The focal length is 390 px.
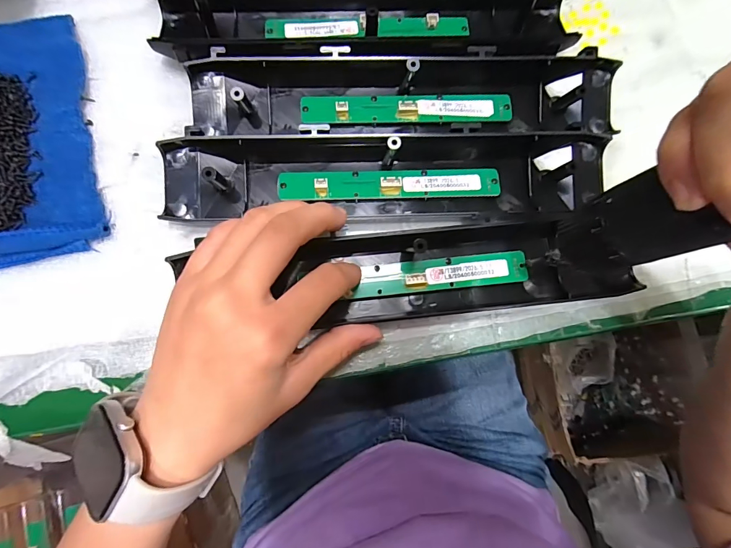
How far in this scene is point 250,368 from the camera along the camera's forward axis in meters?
0.16

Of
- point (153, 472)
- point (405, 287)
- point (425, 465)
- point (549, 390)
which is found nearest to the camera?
point (153, 472)

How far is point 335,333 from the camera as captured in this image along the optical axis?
0.22 m

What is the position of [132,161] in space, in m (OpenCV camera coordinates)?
(-0.149, -0.073, 0.250)

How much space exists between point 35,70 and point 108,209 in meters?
0.10

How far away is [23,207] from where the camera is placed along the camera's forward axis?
23.4 cm

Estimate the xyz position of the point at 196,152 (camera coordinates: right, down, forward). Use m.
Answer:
(-0.104, -0.075, 0.239)

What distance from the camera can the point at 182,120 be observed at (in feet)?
0.85

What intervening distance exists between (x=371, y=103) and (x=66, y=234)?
20.3 cm

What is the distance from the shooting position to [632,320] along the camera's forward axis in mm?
253

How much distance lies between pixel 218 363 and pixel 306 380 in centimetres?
5.0

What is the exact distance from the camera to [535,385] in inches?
35.98

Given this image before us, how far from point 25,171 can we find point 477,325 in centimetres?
29.4

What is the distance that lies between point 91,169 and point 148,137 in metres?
0.04

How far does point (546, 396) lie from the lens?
0.85 metres

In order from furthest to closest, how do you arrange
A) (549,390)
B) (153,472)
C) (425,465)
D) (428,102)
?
1. (549,390)
2. (425,465)
3. (428,102)
4. (153,472)

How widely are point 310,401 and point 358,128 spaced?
300mm

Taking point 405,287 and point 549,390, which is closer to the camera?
point 405,287

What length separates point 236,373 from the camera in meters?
0.17

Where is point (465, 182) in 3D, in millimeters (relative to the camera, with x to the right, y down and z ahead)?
(63, -58, 247)

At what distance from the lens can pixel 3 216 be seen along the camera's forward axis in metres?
0.23

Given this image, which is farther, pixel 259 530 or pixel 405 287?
pixel 259 530

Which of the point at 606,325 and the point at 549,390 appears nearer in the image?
the point at 606,325
